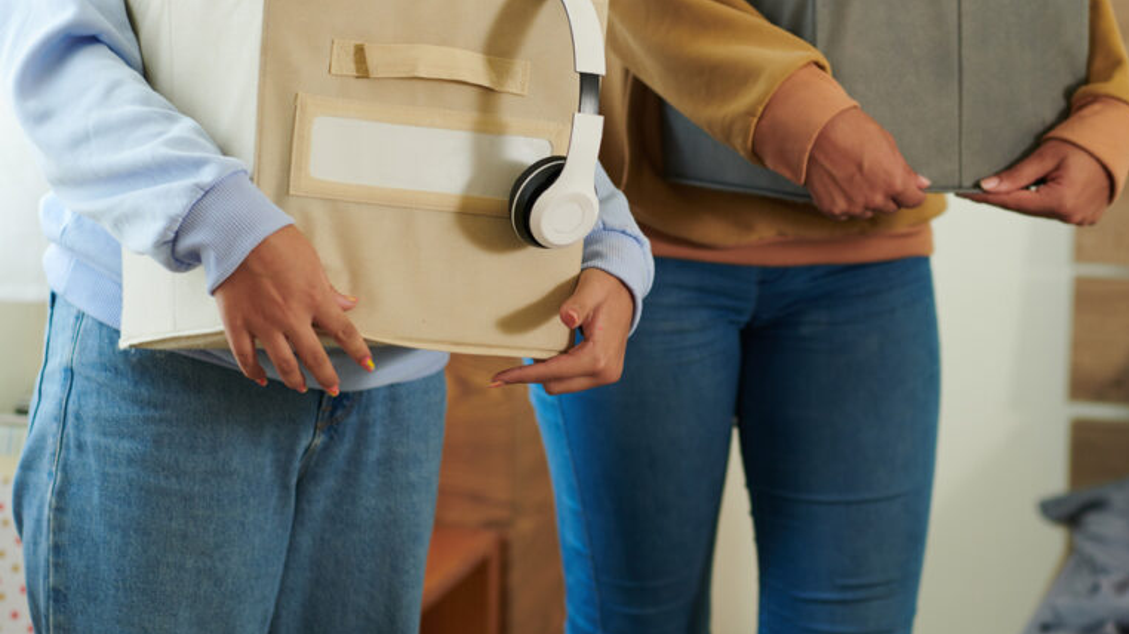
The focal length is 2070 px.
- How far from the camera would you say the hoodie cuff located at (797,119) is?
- roughly 1.67 meters
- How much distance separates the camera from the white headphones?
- roughly 1.46 meters
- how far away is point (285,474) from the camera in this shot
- roughly 1.59 meters
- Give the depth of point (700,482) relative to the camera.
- roughly 1.85 meters
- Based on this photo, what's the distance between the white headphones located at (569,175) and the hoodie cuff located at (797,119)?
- roughly 0.27 meters
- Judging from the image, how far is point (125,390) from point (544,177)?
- roughly 0.35 meters
